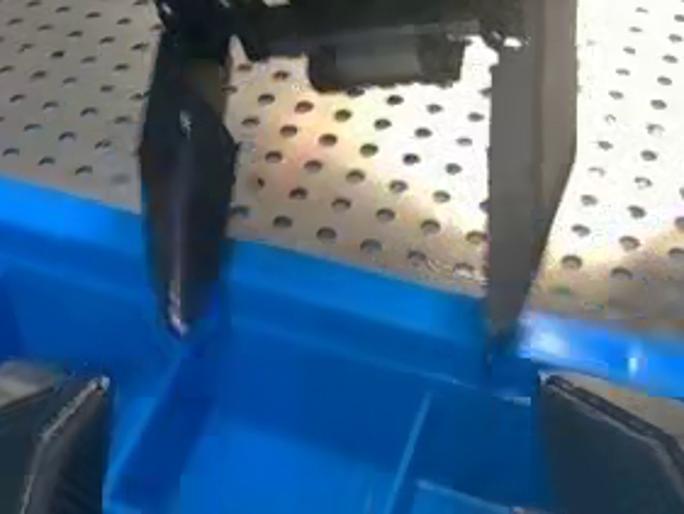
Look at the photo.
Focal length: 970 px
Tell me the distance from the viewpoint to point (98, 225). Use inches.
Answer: 8.8in
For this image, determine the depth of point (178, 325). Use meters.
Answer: 0.201m
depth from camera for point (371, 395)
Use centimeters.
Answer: 21.9cm
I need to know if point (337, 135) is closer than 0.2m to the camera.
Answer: no
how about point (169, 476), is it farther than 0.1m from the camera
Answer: yes
